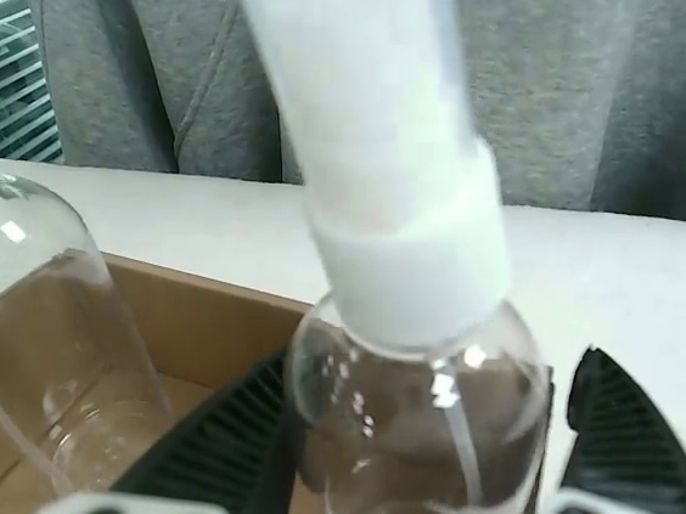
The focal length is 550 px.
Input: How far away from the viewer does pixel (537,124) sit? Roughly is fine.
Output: 26 cm, roughly.
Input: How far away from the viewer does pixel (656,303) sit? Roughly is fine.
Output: 22 cm, roughly.
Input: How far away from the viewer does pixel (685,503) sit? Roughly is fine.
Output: 8 cm, roughly.
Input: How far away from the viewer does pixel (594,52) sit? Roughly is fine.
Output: 25 cm, roughly.
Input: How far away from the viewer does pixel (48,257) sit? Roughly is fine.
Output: 13 cm, roughly.
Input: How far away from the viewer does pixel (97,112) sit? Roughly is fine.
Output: 41 cm, roughly.
